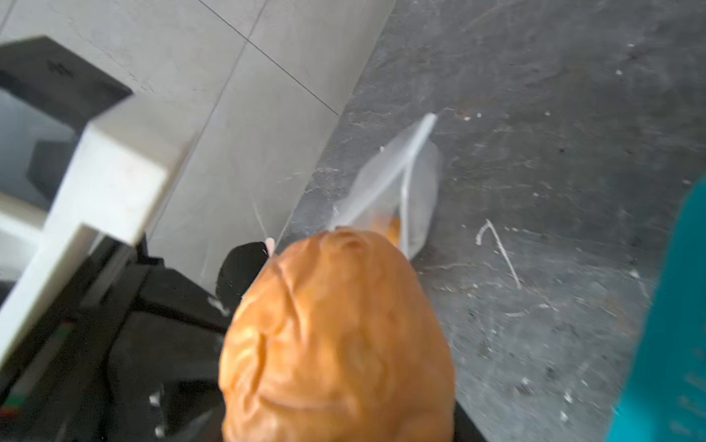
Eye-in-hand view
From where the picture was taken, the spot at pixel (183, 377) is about 12.3 centimeters away.
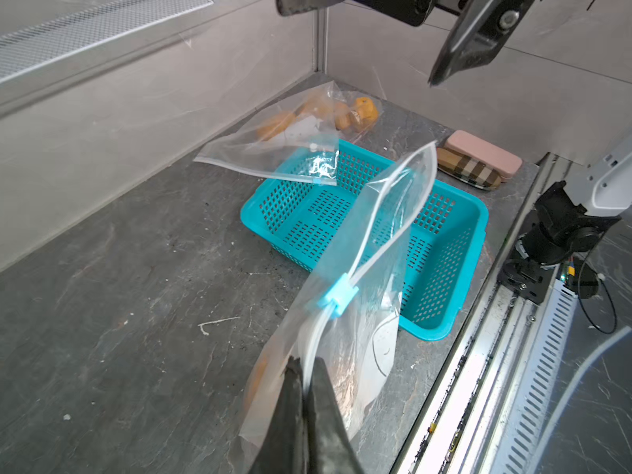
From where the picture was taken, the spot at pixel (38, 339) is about 42.7 centimeters away.
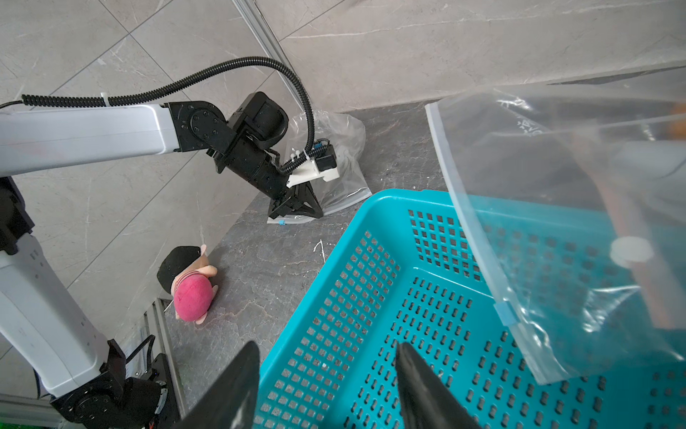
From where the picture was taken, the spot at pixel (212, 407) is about 6.3 centimeters away.
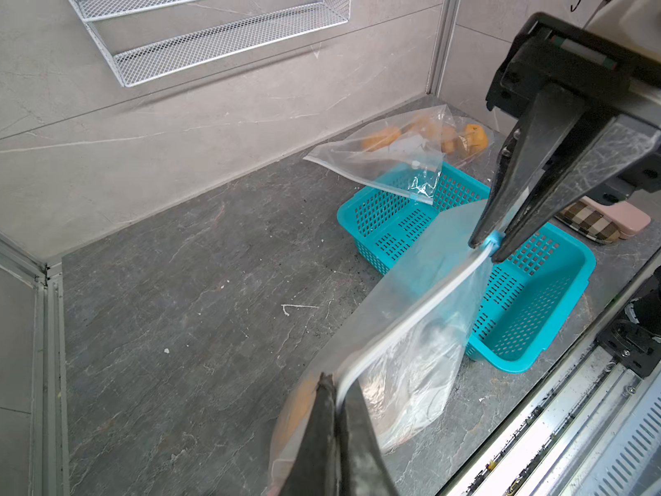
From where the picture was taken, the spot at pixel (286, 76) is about 66.1 centimeters away.
